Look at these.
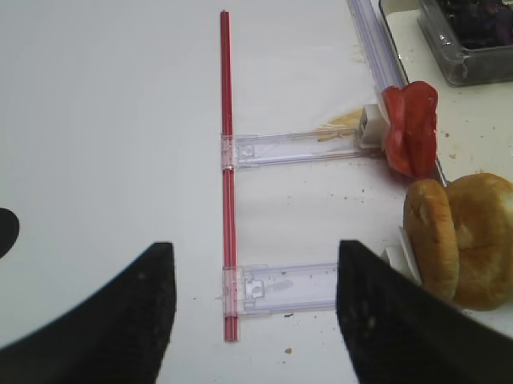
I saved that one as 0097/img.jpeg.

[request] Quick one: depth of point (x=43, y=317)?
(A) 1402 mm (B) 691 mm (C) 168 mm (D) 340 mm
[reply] D
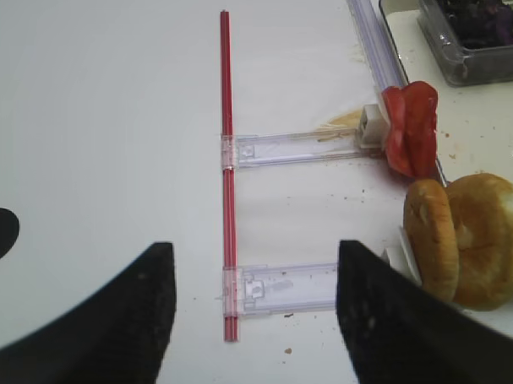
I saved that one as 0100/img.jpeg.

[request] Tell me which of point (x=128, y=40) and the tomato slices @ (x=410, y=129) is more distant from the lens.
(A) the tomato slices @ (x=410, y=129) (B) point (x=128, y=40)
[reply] B
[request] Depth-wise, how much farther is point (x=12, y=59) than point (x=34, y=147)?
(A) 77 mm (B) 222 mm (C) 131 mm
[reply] A
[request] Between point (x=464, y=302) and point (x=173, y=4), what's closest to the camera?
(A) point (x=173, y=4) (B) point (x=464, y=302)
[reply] B
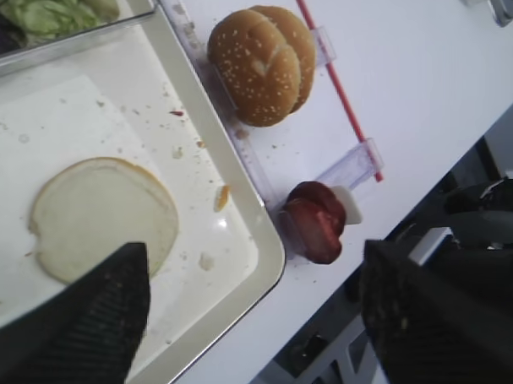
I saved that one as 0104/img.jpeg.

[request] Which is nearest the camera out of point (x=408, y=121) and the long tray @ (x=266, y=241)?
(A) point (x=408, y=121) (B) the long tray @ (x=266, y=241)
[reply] B
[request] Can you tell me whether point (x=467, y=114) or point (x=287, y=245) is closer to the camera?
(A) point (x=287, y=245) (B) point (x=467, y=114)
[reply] A
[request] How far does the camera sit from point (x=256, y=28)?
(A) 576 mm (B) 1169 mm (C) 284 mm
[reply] C
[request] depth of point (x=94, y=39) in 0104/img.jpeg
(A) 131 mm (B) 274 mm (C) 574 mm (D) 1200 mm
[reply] B
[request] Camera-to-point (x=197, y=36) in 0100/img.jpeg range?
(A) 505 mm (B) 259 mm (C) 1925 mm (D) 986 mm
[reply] A
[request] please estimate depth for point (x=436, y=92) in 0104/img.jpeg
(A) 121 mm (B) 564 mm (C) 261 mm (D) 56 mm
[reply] B
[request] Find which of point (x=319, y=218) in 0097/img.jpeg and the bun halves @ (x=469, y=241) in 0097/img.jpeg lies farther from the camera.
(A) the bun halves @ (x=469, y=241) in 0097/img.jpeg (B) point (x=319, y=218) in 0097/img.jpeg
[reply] B
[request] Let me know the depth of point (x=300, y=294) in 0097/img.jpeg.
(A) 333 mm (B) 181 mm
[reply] A
